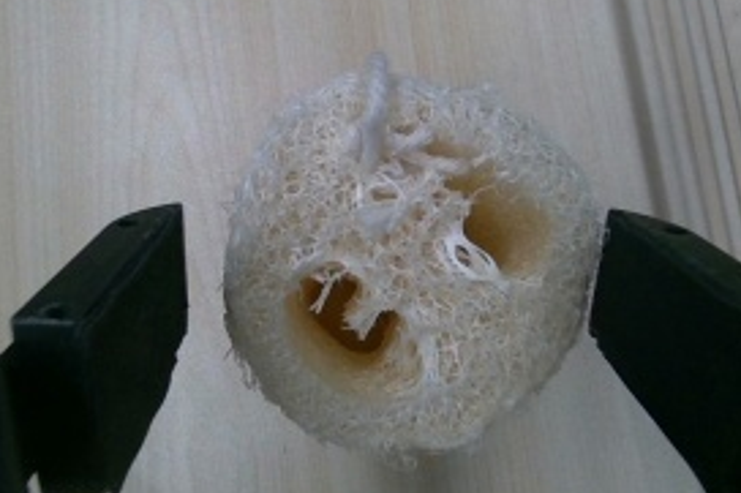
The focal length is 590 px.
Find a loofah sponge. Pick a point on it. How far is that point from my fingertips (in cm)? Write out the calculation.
Where the fingertips would meet: at (378, 230), depth ≈ 11.2 cm
Loofah sponge: at (410, 260), depth ≈ 9.3 cm
Forward = object depth - fingertip depth = 9.3 - 11.2 = -1.9 cm
Right of the fingertips ≈ 0.3 cm
Down from the fingertips ≈ 0.4 cm
Total distance = √(forward² + right² + down²) = √((-1.9)² + 0.3² + 0.4²) = 2.0 cm
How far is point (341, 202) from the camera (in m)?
0.092
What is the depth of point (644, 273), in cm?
8.2
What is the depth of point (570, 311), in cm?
9.3
